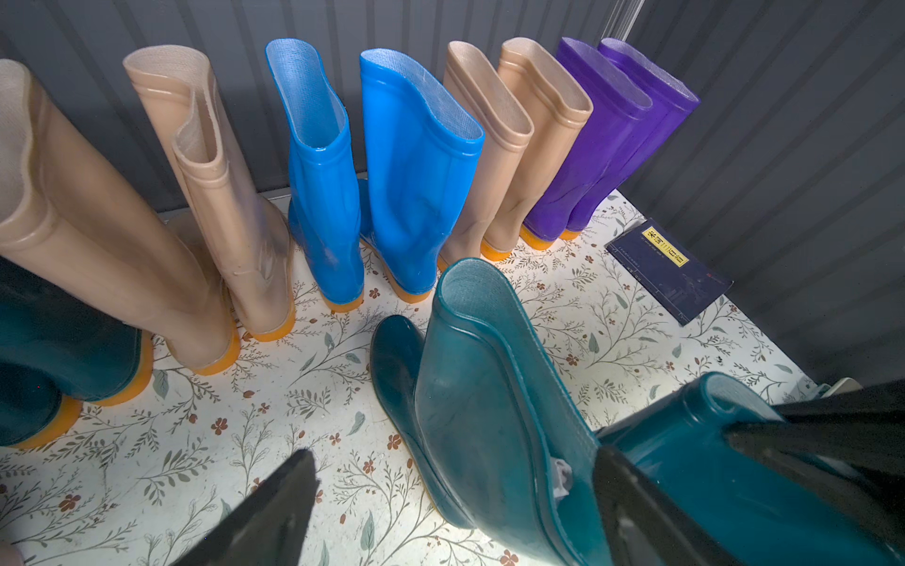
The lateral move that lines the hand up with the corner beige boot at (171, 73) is two hundred twenty-eight millimetres to the left.
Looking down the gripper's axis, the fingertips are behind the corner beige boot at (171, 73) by two hundred thirty-eight millimetres.
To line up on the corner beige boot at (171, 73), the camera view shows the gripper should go up.
